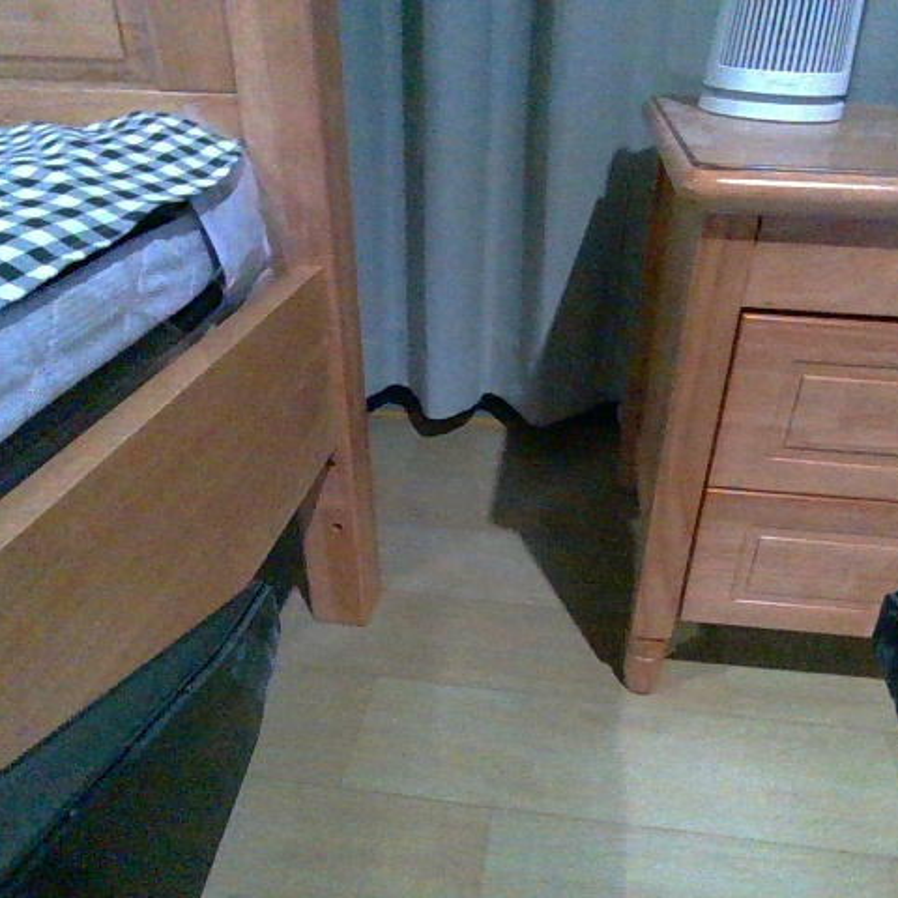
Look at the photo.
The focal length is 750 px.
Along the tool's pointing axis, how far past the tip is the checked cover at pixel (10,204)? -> ~29.1cm
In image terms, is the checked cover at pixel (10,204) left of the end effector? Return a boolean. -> True
